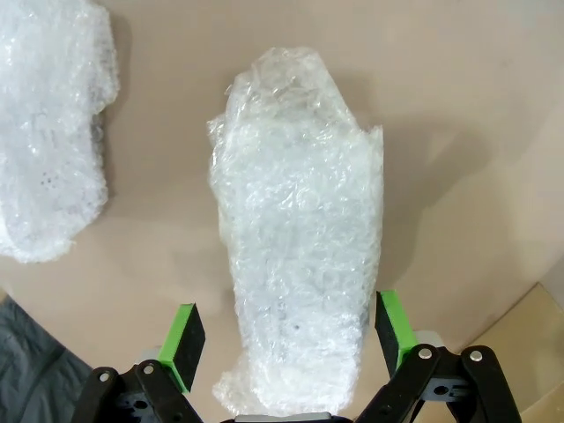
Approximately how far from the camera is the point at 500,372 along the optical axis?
0.075 metres

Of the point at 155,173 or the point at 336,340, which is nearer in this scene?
the point at 336,340

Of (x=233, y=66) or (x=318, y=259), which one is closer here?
(x=318, y=259)

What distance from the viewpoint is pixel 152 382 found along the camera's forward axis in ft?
0.297

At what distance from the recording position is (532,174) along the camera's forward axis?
0.535ft

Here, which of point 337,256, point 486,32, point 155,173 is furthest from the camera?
point 155,173

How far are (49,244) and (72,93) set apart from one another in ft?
0.269

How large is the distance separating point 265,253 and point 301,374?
0.221 feet

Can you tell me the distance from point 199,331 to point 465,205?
168 millimetres

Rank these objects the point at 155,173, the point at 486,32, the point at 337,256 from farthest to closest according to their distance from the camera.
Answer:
the point at 155,173, the point at 486,32, the point at 337,256

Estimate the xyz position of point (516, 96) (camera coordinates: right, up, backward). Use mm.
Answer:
(139, 72, -146)

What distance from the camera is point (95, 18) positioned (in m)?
0.124

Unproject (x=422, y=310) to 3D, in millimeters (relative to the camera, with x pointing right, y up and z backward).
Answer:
(100, -68, -210)

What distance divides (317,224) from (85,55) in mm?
141

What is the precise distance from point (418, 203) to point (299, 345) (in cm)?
10.9

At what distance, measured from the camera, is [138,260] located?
0.708 ft

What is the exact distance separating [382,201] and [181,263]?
0.501 feet

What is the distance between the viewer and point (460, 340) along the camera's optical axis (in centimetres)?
21.9

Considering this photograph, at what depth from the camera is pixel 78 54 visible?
0.398ft

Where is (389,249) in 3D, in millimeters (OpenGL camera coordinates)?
(66, -21, -194)

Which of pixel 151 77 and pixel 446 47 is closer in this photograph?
pixel 446 47

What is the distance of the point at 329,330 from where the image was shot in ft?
0.410

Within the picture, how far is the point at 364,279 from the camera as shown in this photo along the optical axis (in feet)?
0.381
